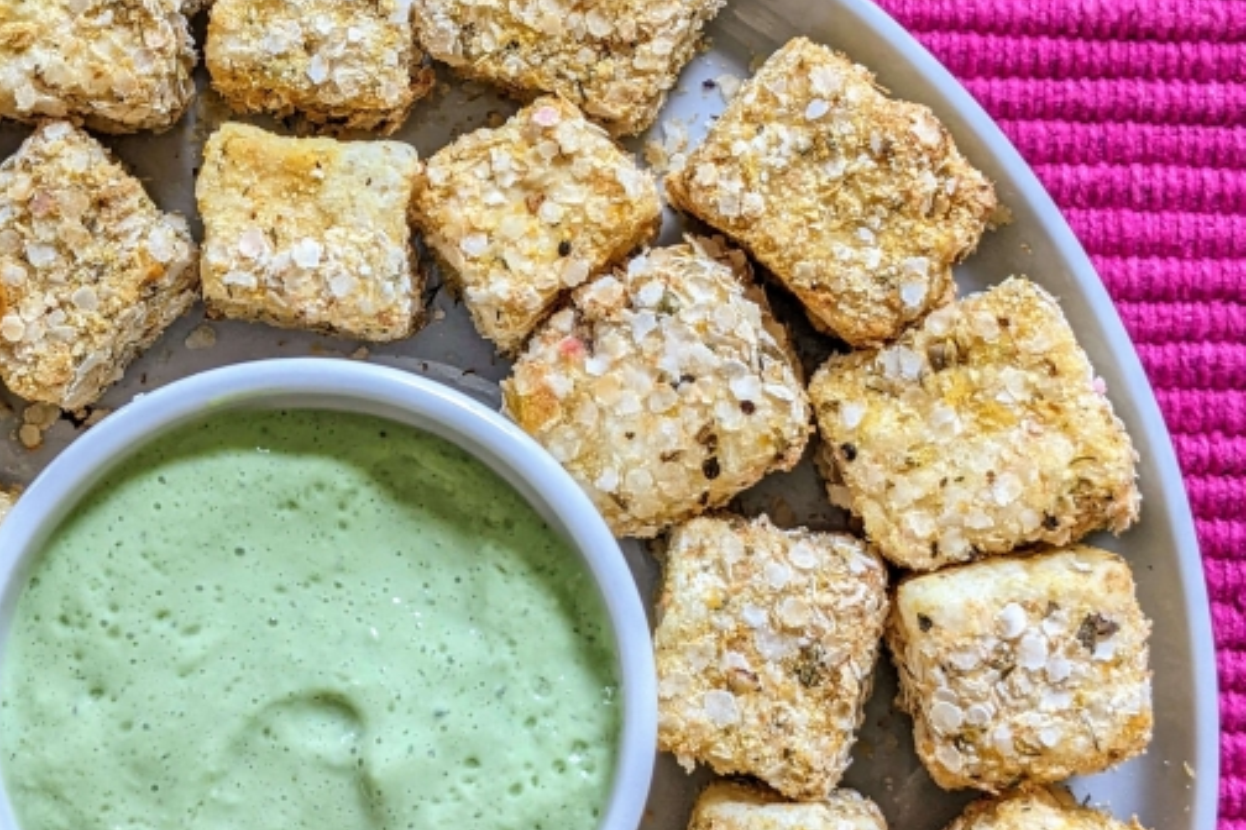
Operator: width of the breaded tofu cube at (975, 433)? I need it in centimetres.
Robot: 2.6 centimetres.
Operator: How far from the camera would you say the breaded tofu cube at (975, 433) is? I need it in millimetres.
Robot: 264 millimetres.
